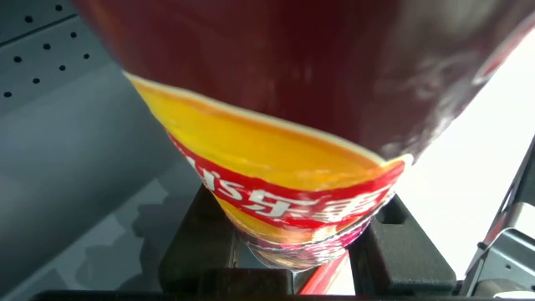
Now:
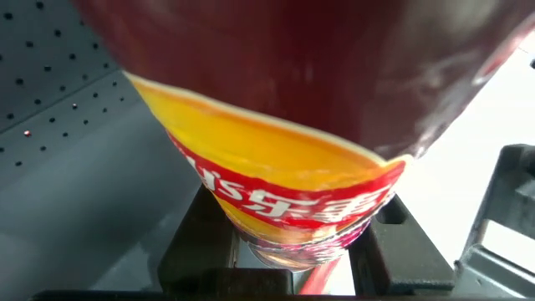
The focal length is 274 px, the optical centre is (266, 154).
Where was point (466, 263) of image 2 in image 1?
[494, 246]
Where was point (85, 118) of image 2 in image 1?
[62, 63]
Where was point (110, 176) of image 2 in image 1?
[91, 132]
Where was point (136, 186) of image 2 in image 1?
[122, 143]
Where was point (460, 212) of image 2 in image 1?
[484, 192]
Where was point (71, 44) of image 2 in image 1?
out of view
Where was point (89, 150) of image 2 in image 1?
[68, 102]
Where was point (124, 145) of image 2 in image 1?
[108, 98]
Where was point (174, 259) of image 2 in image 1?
on the gripper
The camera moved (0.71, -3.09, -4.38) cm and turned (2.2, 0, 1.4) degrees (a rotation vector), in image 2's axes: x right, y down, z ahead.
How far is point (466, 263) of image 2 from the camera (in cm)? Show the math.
In image 1: (494, 246)
Lens distortion: small
With the camera's turn undone = (494, 246) rotated by (-2.2, 0, -1.4) degrees = (499, 252)
Disparity in x = 499 - 466 = 33 px
Pixels from centre = 499 - 266 = 233 px
Depth = (focal length * move right - pixels from centre * move ahead) / disparity = (274 * 0.71 - 233 * (-4.38)) / 33 = (194.54 - (-1020.54)) / 33 = 1215.08 / 33 = 36.8 cm
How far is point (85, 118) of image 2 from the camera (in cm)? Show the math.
In image 1: (62, 63)
Lens distortion: small
With the camera's turn undone = (62, 63) rotated by (-2.2, 0, -1.4) degrees = (62, 79)
Disparity in y = 79 - 118 = -39 px
Pixels from centre = 79 - 154 = -75 px
Depth = (focal length * move down - pixels from centre * move ahead) / disparity = (274 * (-3.09) - (-75) * (-4.38)) / (-39) = (-846.66 - 328.5) / (-39) = -1175.16 / (-39) = 30.1 cm
